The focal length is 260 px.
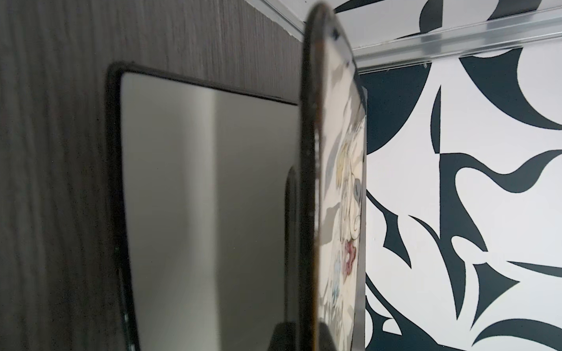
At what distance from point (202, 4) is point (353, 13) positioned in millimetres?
260

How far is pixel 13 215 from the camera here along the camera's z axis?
3.44 inches

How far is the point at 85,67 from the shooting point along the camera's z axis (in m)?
0.10

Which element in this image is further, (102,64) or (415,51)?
(415,51)

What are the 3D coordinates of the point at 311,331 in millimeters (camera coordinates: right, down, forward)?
(7, 35, 61)

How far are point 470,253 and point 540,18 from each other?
0.33 metres

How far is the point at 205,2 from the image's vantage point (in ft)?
0.50

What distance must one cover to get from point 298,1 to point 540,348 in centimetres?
60.1

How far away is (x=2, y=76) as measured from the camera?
0.09m

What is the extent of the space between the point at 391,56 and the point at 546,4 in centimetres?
19.2

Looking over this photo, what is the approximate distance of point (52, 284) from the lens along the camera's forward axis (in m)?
0.10

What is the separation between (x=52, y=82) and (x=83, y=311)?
7.7 cm

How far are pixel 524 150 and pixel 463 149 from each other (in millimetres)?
79

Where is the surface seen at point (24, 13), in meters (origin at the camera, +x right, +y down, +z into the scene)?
(-0.079, -0.047, 0.091)

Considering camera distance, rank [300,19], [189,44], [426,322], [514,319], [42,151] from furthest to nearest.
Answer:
1. [426,322]
2. [514,319]
3. [300,19]
4. [189,44]
5. [42,151]

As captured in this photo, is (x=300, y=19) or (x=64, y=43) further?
(x=300, y=19)

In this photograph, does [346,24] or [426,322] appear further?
[426,322]

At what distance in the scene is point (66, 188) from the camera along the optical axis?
9.8 centimetres

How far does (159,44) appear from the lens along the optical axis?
12.9cm

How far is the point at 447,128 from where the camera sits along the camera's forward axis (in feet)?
1.39

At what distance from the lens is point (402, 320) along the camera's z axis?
483 millimetres

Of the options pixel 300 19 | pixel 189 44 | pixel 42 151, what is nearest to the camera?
pixel 42 151

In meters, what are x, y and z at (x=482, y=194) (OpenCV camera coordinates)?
(0.328, 0.030, 0.404)
